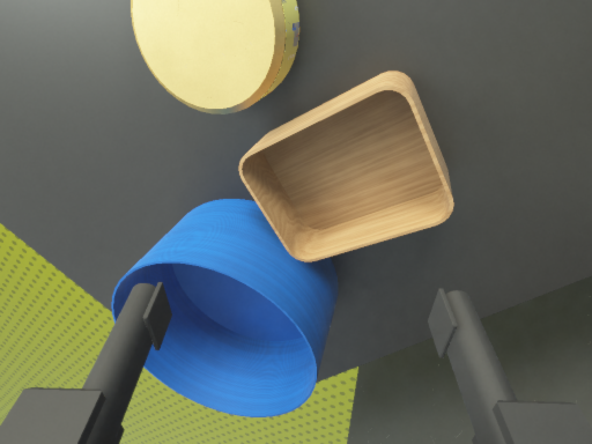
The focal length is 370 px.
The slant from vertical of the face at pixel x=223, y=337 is 0 deg.
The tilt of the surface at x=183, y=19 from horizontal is 0 deg.
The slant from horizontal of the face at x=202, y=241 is 90 deg.
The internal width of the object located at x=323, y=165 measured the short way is 7.7 cm.
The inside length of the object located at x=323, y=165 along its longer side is 10.0 cm.
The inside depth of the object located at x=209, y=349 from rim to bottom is 7.3 cm.
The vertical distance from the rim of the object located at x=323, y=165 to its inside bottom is 3.6 cm.
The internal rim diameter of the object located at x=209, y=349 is 14.7 cm.
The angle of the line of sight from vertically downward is 36 deg.
